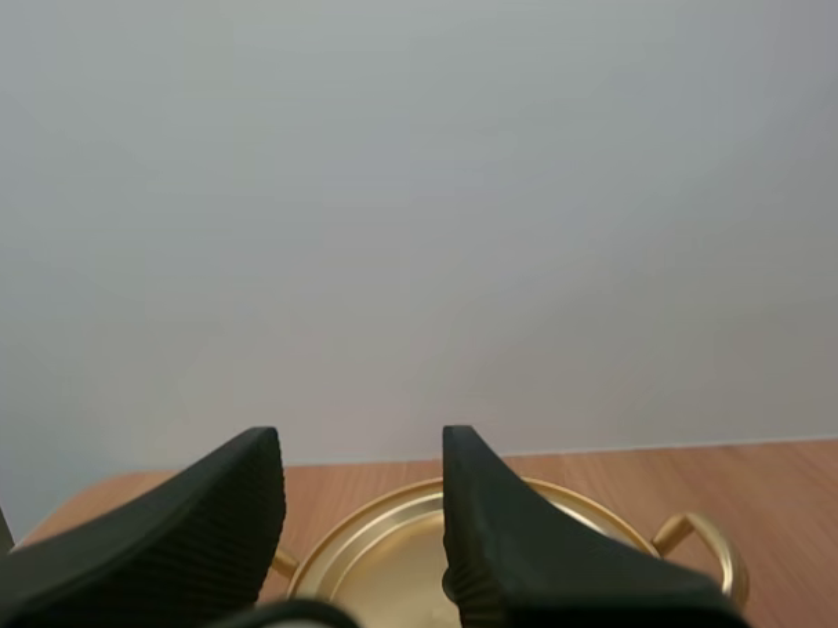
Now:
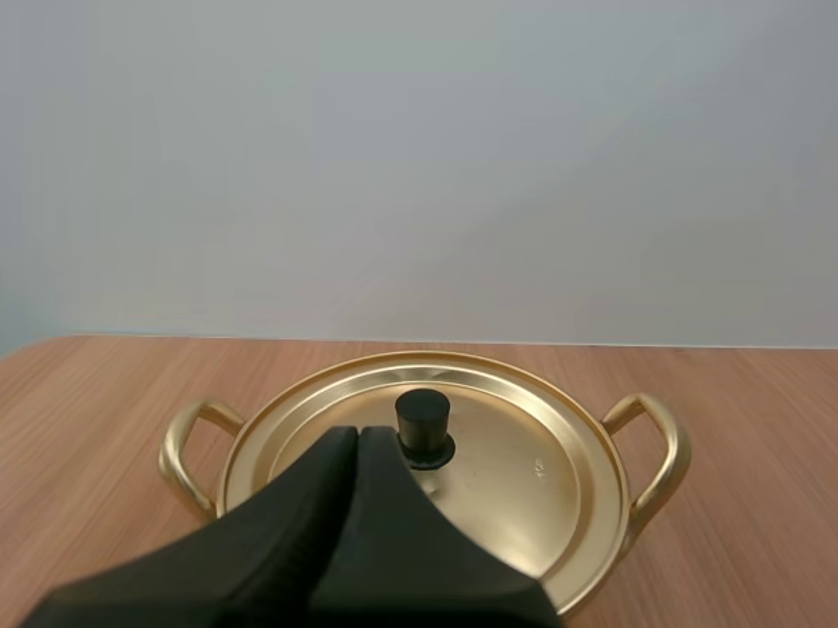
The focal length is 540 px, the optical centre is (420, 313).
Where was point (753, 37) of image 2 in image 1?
[746, 151]
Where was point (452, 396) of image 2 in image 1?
hidden
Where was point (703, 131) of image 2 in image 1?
[715, 236]
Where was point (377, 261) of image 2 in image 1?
[415, 382]
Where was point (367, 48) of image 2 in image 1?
[393, 195]
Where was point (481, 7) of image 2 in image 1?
[491, 151]
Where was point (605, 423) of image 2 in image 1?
[656, 543]
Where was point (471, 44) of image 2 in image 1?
[485, 183]
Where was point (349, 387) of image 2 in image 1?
[397, 518]
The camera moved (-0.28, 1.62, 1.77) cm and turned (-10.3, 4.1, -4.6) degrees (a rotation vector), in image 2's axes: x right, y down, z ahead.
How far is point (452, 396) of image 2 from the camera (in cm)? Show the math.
Match in image 1: hidden, so can't triangulate
Estimated depth: about 27.4 cm
